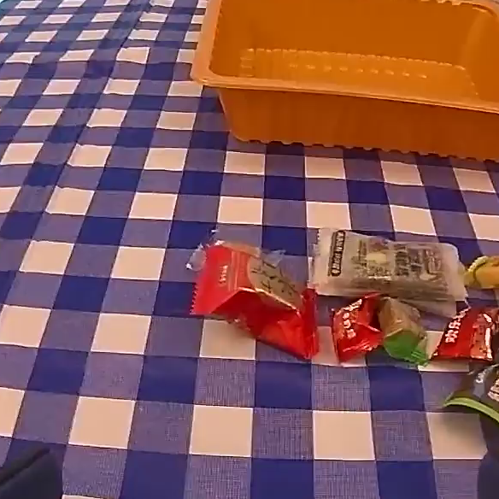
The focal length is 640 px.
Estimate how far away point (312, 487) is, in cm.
27.3
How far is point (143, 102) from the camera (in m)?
0.500
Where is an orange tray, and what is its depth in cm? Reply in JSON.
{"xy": [299, 60], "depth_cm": 56.0}
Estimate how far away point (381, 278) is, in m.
0.341
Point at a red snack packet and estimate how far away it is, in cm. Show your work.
Position in the image: (237, 287)
Edges: (198, 272), (314, 319)
Size in pixels = √((314 − 198)² + (319 − 272)²) = 125 px
True size ≈ 6.4 cm
Depth = focal length × true size / size in pixels = 640 × 6.4 / 125 = 32.8 cm
